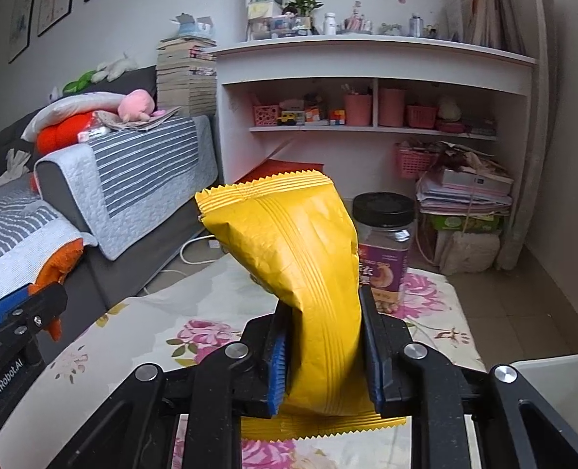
the point at 345,37 depth (from camera): 649 millimetres
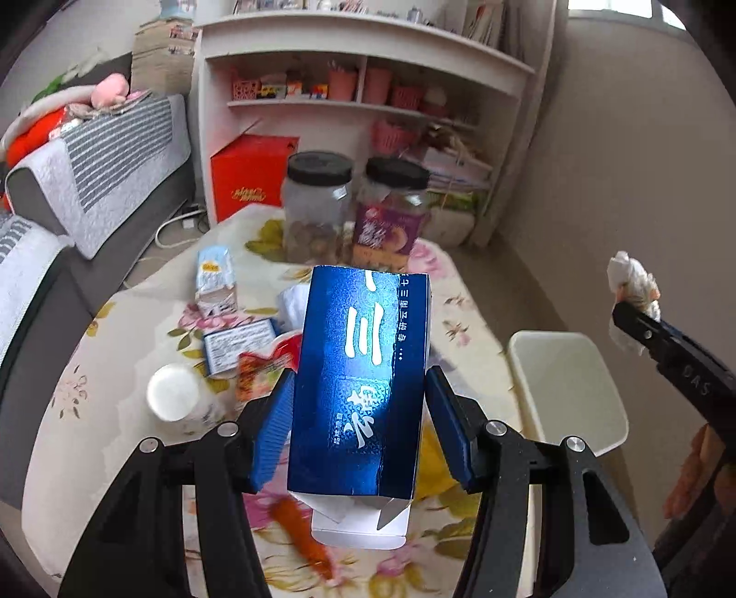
the point at 179,112 depth (from camera): 696 millimetres
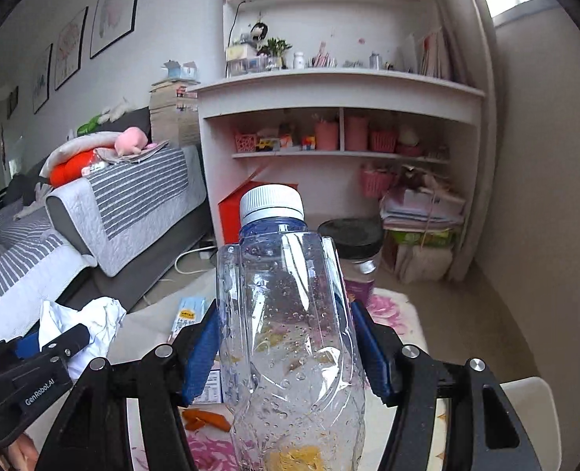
the point at 175,288 depth (from camera): 892 millimetres
